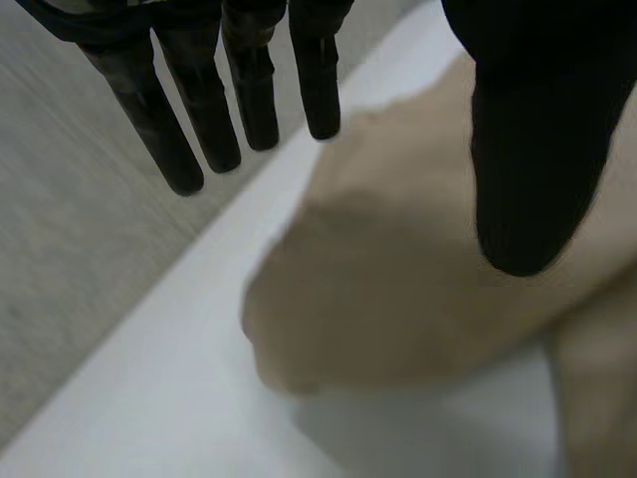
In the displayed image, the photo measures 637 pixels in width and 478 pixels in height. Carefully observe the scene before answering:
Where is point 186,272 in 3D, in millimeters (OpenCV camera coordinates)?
(-174, 39, 512)

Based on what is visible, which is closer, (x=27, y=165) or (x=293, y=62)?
(x=27, y=165)

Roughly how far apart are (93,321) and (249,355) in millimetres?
258

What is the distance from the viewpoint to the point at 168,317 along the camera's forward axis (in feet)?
1.513

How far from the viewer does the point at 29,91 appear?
1.476 feet

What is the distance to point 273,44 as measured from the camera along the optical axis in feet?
2.096

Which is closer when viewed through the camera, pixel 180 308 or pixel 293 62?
pixel 180 308

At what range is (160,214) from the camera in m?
0.539

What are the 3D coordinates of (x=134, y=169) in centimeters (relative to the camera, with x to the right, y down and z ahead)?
(-24.6, -9.7, 51.8)

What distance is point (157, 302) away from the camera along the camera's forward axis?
19.65 inches

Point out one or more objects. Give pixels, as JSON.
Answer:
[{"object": "bunched cloth", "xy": [398, 299]}]

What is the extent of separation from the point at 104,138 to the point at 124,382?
30.2 centimetres

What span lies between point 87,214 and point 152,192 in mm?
85

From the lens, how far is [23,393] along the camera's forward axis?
447 millimetres

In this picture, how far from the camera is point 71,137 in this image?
475 millimetres

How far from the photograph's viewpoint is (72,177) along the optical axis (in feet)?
1.561

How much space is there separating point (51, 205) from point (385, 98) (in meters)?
0.431
